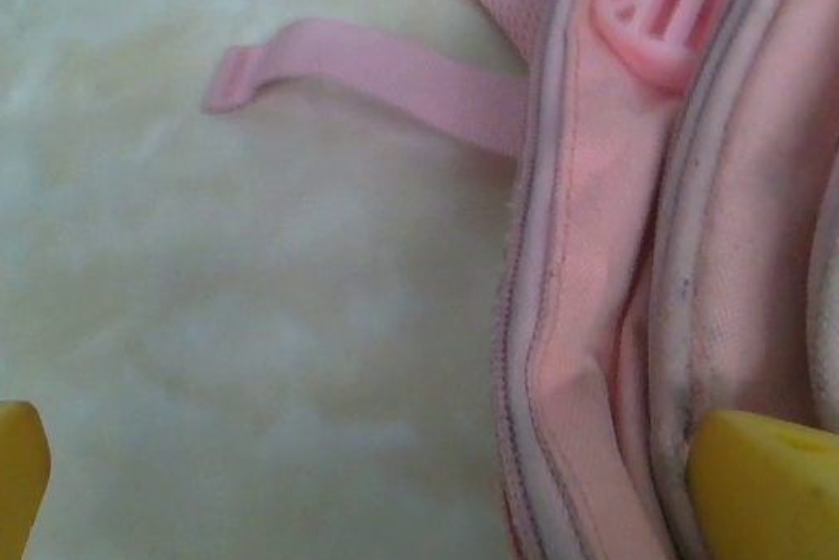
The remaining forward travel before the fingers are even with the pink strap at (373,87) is 12.4 cm.
